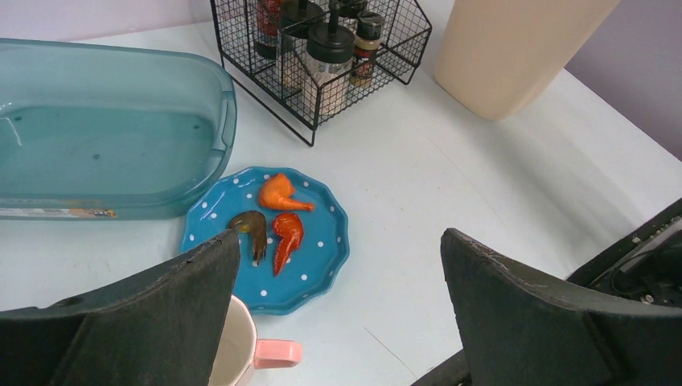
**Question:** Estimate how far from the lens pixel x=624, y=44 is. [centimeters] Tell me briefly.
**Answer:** 69.2 centimetres or so.

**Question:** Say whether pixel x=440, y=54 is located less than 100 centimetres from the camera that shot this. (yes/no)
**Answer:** Yes.

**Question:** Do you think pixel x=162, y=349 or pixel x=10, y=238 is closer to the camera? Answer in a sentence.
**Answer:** Pixel x=162, y=349 is in front.

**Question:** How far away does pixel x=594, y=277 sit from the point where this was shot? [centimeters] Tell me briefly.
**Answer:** 47.6 centimetres, roughly.

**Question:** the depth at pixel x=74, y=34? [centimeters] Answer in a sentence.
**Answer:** The camera is 58.0 centimetres from pixel x=74, y=34.

